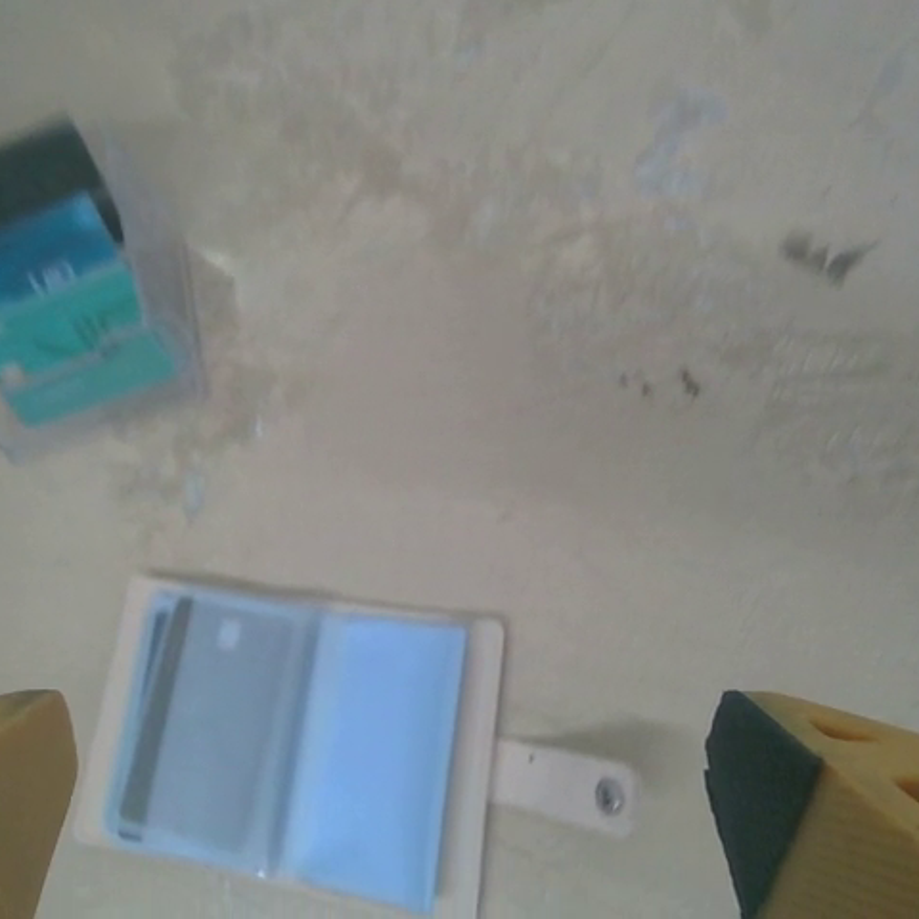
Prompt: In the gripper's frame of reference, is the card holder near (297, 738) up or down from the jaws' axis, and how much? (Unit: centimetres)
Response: The TCP, moving up or down in the gripper's own frame to center on the card holder near (297, 738), needs to go 15.3 centimetres down.

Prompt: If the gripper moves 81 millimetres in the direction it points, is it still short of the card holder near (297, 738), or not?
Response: yes

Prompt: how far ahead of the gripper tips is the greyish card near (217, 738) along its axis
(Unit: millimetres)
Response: It's 143 millimetres.

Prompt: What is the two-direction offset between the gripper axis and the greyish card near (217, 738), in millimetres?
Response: The sideways and vertical offset from the gripper's axis to the greyish card near (217, 738) is 69 millimetres to the left and 159 millimetres down.

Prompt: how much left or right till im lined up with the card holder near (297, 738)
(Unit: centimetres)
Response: 3.7 centimetres to the left to line up with the card holder near (297, 738).

